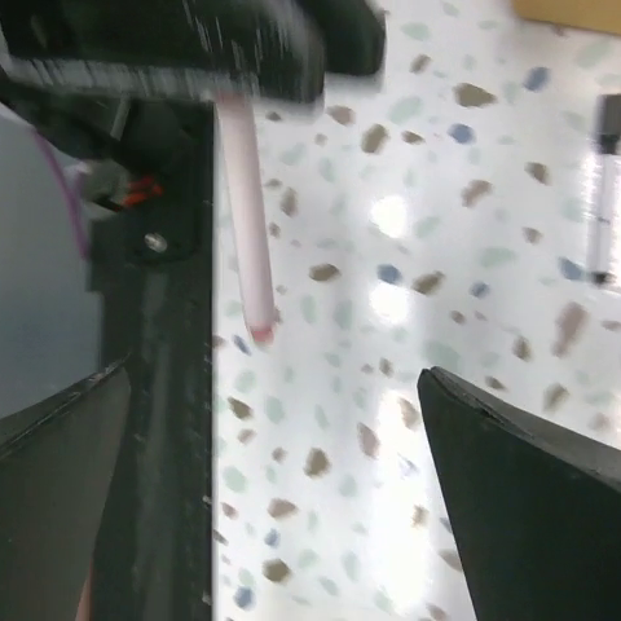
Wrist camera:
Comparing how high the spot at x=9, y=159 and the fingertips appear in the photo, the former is higher.
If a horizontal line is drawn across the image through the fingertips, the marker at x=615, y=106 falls above it.
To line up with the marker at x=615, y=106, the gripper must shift right.
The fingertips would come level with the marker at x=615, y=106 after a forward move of 0.183 metres.
